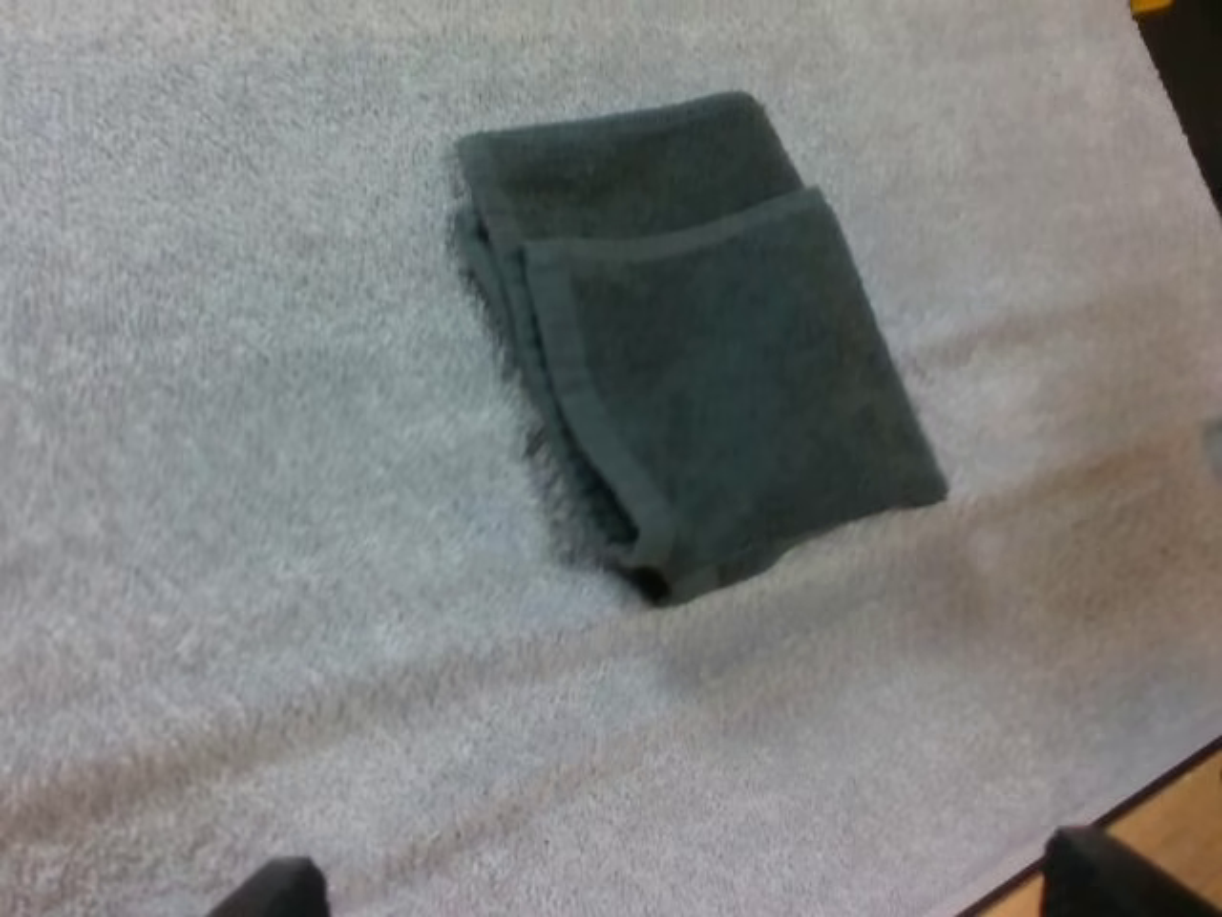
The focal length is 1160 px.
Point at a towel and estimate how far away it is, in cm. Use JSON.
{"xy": [676, 295], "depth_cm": 39.2}
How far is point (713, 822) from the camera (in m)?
0.365
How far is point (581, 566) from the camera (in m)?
0.363
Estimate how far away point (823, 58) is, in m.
0.458
